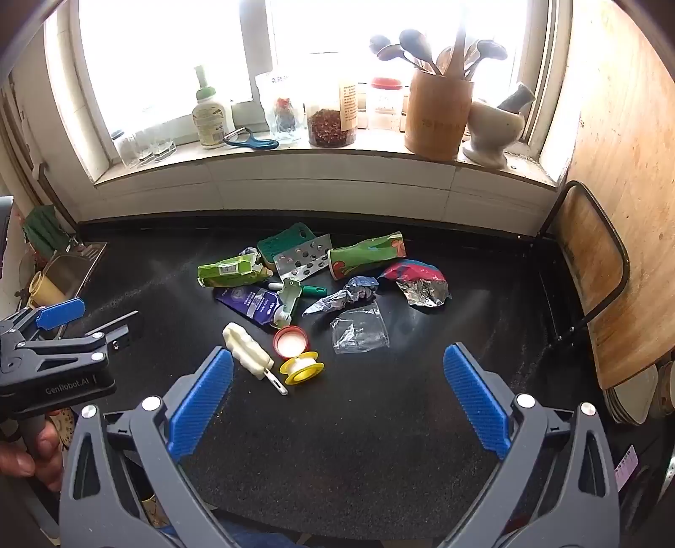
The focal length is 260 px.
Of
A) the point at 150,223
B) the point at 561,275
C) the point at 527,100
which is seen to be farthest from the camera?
the point at 150,223

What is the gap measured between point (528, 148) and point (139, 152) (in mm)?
865

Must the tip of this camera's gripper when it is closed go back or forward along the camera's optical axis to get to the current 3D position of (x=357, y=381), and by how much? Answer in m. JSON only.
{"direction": "forward", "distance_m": 0.207}

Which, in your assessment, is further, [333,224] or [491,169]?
[333,224]

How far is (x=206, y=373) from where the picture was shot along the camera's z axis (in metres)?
0.090

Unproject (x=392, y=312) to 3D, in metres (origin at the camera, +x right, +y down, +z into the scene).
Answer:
(0.084, 0.055, 0.398)

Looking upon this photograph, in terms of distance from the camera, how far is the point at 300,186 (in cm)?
44.0

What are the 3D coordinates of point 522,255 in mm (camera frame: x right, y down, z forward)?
(392, -46, 456)

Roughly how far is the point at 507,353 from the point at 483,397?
0.352 m

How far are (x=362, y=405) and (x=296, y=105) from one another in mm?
459

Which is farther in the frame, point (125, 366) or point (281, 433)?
point (125, 366)

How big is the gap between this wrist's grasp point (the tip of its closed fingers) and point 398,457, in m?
0.254

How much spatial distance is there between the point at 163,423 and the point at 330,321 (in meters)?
0.334

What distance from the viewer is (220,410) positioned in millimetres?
308

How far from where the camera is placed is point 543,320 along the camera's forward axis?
0.367 m

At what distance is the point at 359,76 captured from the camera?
324 mm

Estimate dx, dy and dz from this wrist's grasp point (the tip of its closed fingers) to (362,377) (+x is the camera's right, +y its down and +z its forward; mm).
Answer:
(31, 102, 211)

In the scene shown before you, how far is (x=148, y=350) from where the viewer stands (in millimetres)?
358

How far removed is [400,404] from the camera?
0.314 meters

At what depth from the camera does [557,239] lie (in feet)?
1.240

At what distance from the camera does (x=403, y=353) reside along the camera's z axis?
35.7 centimetres

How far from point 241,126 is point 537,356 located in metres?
0.690

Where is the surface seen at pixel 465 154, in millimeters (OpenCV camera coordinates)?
(210, -205, 361)

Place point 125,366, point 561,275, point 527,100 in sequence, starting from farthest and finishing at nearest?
point 561,275, point 125,366, point 527,100

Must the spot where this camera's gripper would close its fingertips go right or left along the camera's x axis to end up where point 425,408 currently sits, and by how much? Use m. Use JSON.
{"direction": "right", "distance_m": 0.116}

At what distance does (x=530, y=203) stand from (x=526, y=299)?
18.2 centimetres

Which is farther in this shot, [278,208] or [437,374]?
[278,208]
